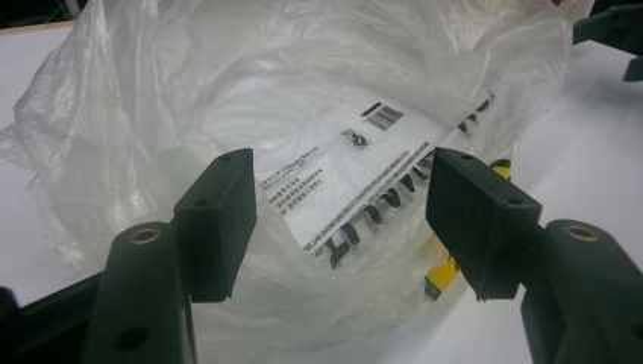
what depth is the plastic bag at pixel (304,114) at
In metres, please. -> Approx. 0.28m.
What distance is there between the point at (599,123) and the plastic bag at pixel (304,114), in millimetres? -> Approx. 315mm.
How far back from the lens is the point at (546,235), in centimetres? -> Approx. 7cm.
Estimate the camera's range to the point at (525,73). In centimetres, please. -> Approx. 22cm.
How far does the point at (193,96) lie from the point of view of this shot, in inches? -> Approx. 10in.
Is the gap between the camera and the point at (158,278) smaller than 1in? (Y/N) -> N.
